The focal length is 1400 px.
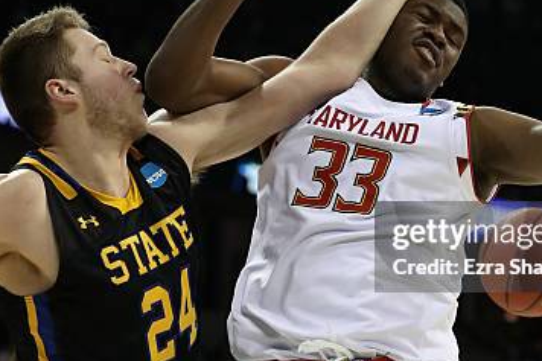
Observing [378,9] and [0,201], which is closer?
[0,201]

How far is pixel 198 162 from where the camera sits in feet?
13.1

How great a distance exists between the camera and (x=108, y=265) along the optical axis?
3462 millimetres

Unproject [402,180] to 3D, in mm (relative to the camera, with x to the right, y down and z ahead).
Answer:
(382, 0, 4063)

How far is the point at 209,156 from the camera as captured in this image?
4.00 meters

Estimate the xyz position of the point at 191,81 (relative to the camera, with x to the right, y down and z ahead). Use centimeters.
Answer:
(-23, -28, 399)

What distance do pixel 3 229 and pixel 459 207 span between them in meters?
1.40

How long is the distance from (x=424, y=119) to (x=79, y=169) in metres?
1.08

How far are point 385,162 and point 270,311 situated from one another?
0.55 meters

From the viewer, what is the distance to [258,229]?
423 cm

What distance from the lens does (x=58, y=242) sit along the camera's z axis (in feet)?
11.3

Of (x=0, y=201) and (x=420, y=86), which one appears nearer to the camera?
(x=0, y=201)

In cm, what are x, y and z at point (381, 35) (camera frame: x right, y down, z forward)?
(33, -43, 416)

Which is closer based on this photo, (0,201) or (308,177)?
(0,201)

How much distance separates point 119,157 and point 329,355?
82cm

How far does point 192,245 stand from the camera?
3.70m

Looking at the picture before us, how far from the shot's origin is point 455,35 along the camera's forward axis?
14.1 ft

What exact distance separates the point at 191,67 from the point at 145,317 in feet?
2.69

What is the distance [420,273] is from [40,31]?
49.8 inches

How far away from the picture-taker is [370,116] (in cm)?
415

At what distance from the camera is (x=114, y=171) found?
12.0 ft
